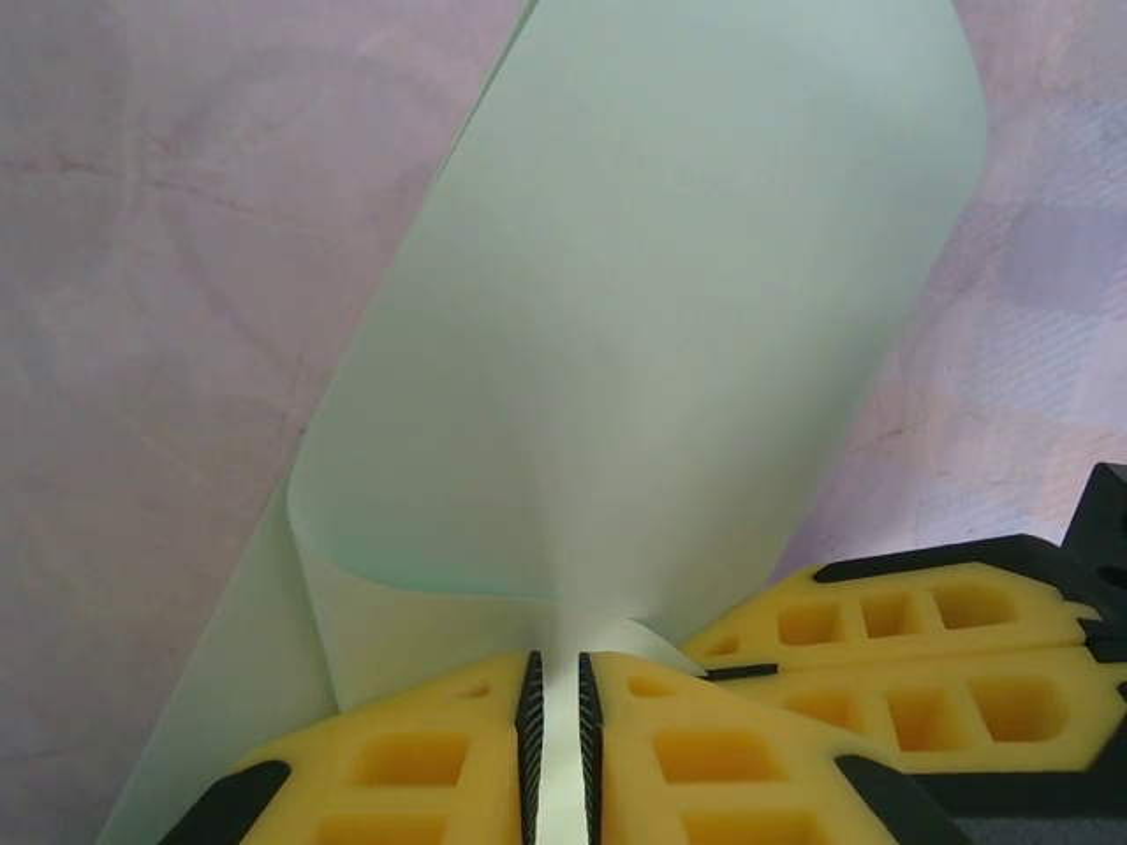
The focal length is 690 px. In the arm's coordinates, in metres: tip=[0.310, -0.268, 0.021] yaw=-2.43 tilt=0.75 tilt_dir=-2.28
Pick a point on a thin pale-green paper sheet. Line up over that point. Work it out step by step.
Thin pale-green paper sheet: pixel (675, 238)
Spot straight below the gripper: (543, 674)
Gap right in the image ≈ 0.021 m
Gap up in the image ≈ 0.057 m
Image right, in the arm's axes = (cos(yaw), sin(yaw)) = (cos(-2.43), sin(-2.43)) = (-0.757, -0.653)
Image up, in the arm's axes = (-sin(yaw), cos(yaw)) = (0.653, -0.757)
Move = gap right × image right + gap up × image up = 0.021 × (-0.757, -0.653) + 0.057 × (0.653, -0.757) = (0.021, -0.057) m
New position = tip + move = (0.310, -0.268) + (0.021, -0.057) = (0.331, -0.325) m
Length of the move = √(0.021² + (-0.057)²) = 0.061 m
Lined up before the move (within 0.02 m)? 0.061 ≥ 0.02, so no
